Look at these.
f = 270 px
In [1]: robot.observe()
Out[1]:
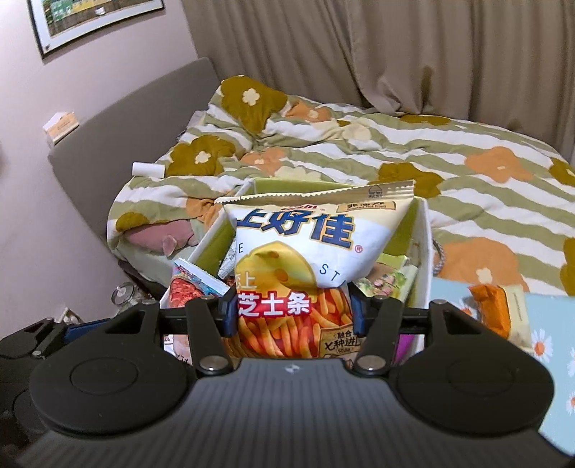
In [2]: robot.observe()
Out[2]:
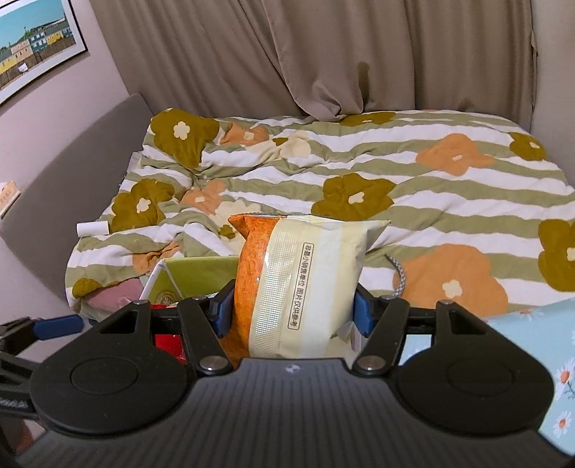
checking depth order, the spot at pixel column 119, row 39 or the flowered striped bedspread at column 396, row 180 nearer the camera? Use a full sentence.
When the spot at pixel column 119, row 39 and the flowered striped bedspread at column 396, row 180 are compared by distance to the camera, the closer is the flowered striped bedspread at column 396, row 180.
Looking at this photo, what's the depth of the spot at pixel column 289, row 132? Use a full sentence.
The depth at the spot at pixel column 289, row 132 is 108.1 cm.
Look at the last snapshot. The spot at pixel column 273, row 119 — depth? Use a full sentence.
The spot at pixel column 273, row 119 appears at a camera distance of 126.4 cm.
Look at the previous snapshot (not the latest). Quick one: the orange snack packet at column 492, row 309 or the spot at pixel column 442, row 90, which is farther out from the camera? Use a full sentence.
In terms of distance to the camera, between the spot at pixel column 442, row 90 and the orange snack packet at column 492, row 309 the larger belongs to the spot at pixel column 442, row 90.
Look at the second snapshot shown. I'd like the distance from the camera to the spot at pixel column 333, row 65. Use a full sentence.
The picture puts the spot at pixel column 333, row 65 at a depth of 102.6 cm.
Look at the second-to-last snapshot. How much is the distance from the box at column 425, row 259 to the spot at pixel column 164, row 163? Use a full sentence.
Measured point to point, the box at column 425, row 259 and the spot at pixel column 164, row 163 are 99.6 cm apart.
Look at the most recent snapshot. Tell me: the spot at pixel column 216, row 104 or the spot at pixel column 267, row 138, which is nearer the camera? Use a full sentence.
Of the spot at pixel column 216, row 104 and the spot at pixel column 267, row 138, the shallower in depth is the spot at pixel column 267, row 138.
